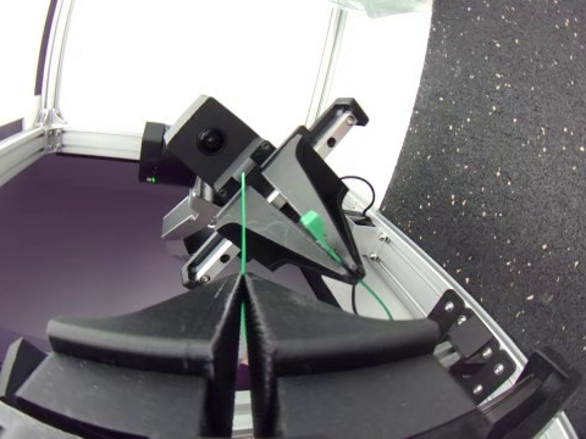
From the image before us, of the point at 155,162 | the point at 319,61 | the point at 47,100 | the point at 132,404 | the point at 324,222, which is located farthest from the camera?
the point at 319,61

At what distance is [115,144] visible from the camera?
0.59 m

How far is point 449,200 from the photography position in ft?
1.22

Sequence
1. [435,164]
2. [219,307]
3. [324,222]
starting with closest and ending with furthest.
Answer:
[219,307], [324,222], [435,164]

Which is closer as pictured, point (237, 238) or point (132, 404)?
point (132, 404)

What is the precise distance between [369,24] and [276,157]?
63.0 centimetres

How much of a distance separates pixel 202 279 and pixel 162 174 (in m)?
0.10

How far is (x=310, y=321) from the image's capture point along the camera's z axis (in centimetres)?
5.4

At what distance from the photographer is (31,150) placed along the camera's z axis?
0.42 m

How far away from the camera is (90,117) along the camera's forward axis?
22.08 inches

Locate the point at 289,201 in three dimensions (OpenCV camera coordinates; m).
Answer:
(-0.001, -0.008, 0.128)

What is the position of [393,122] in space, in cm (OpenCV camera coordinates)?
(20.6, -18.7, 50.3)

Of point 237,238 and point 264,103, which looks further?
point 264,103

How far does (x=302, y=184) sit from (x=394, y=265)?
1.187 ft

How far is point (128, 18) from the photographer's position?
47.6 centimetres

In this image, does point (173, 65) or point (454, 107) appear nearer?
point (454, 107)

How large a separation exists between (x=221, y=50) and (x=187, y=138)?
2.014ft

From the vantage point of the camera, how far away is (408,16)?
431 mm

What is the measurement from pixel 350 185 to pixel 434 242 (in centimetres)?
27.3

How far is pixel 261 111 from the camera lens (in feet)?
2.42

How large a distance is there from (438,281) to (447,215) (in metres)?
0.10

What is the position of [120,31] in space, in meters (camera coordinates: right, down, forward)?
(-0.421, -0.487, 0.484)

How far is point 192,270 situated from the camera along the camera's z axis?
0.17m
